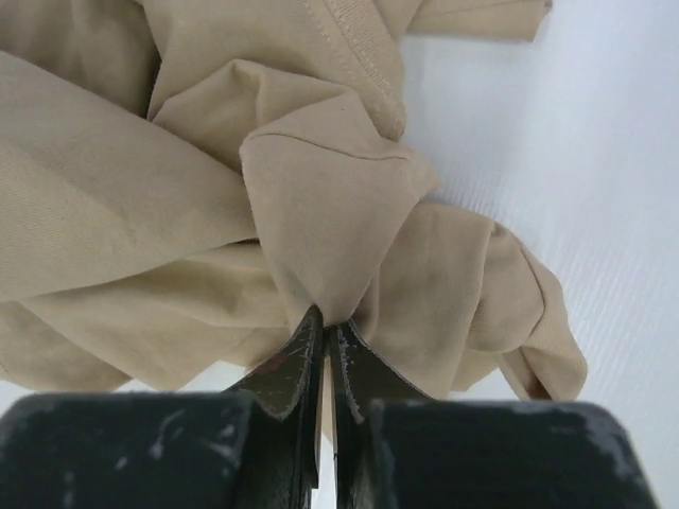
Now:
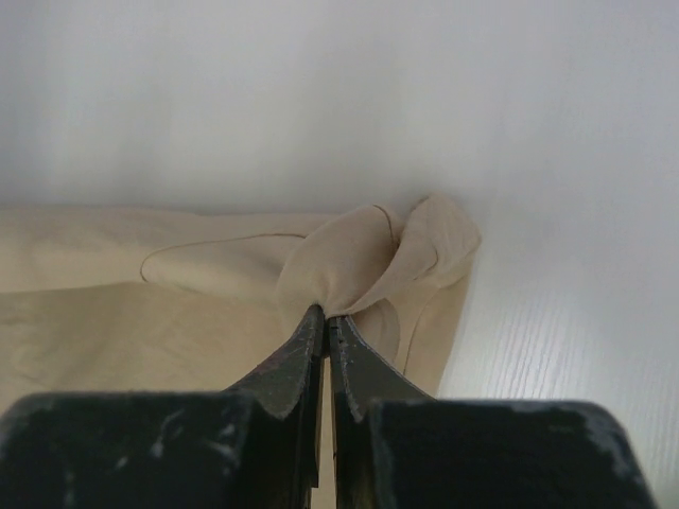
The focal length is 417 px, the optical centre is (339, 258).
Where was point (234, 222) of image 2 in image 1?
out of view
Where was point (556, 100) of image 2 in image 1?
out of view
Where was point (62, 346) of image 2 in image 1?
out of view
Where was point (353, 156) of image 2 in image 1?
out of view
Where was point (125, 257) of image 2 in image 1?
out of view
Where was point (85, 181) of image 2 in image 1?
out of view
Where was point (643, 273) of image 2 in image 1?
out of view
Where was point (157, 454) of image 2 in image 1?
on the gripper
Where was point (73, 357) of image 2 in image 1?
out of view
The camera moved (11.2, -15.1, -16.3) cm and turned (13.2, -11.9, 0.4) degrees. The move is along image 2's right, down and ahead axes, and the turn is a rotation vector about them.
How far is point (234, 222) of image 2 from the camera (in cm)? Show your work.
In image 1: out of view, so can't triangulate
Estimated depth ≈ 32.7 cm
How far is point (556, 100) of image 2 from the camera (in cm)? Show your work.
In image 1: out of view, so can't triangulate
Estimated depth ≈ 30.5 cm
